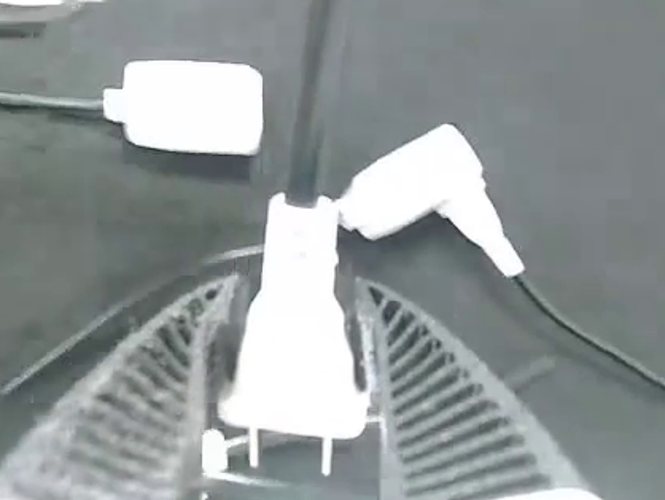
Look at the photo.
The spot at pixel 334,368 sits 118 mm from the camera.
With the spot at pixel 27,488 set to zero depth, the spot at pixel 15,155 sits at 180 mm.
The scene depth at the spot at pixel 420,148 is 267 mm.
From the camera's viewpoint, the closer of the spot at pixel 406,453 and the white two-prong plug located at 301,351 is the spot at pixel 406,453.
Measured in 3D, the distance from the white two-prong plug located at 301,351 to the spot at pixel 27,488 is 46 mm.
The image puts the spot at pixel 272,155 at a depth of 283 mm.
